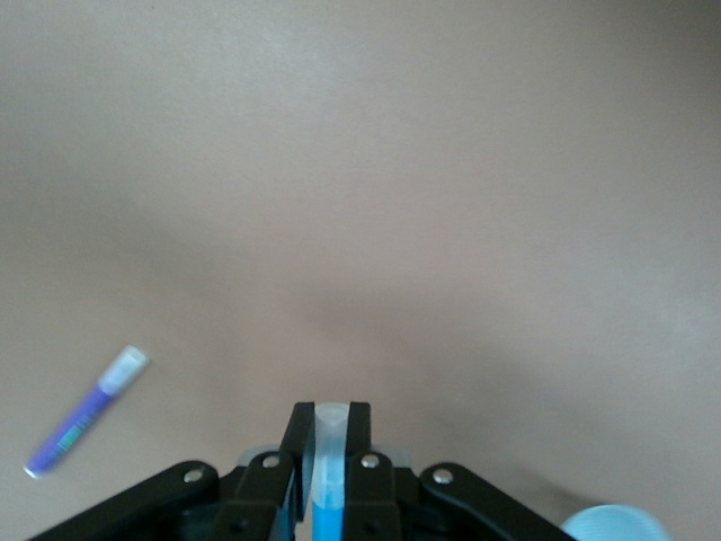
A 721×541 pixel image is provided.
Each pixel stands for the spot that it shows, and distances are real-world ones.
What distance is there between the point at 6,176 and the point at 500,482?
0.420m

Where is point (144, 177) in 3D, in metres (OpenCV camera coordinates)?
(-0.151, -0.066, 0.300)

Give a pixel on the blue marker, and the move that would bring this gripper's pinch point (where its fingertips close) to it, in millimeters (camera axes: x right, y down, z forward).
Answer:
(328, 473), offset (-2, 14, -6)

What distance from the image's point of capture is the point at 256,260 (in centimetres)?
30.5

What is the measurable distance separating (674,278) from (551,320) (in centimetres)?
8.6

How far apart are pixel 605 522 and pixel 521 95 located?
0.305 m

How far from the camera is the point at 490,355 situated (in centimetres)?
30.7

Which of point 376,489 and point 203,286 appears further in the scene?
point 203,286

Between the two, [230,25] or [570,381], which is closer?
[230,25]

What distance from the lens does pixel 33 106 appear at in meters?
0.297

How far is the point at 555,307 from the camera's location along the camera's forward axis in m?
0.299

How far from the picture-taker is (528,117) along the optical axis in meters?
0.281

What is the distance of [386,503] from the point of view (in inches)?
3.76

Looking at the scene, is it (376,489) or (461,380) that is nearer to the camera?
(376,489)

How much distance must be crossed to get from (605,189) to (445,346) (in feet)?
0.489

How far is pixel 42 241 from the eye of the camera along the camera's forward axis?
0.311 meters

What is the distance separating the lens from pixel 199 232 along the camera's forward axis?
0.998ft

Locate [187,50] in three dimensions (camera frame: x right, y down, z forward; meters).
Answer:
(-0.116, -0.147, 0.286)
